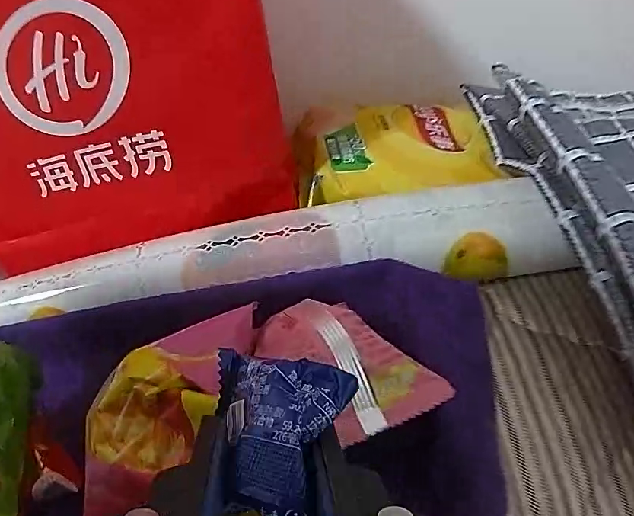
Prompt: Which one is more distant from the lens: point (x=181, y=144) or point (x=200, y=345)? Use a full sentence.
Response: Of point (x=181, y=144) and point (x=200, y=345), the one sitting further away is point (x=181, y=144).

Prompt: Are the camera and point (x=36, y=119) separated by more than 0.5m?
Response: nope

Prompt: i need the depth for point (x=17, y=88)
Report lengths in metres. Roughly is fine. Use a full sentence.
Response: In camera coordinates, point (x=17, y=88) has a depth of 0.21m.

Prompt: I want to know how far point (x=571, y=264) is from the camera. Report lengths in metres. Roughly is fine. Use a full sentence.
Response: Point (x=571, y=264) lies at roughly 0.27m from the camera.

Prompt: In the actual world, point (x=200, y=345) is how far from point (x=571, y=264)? Report lengths in metres. Roughly is fine. Use a full sentence.
Response: The vector from point (x=200, y=345) to point (x=571, y=264) has a length of 0.23m.

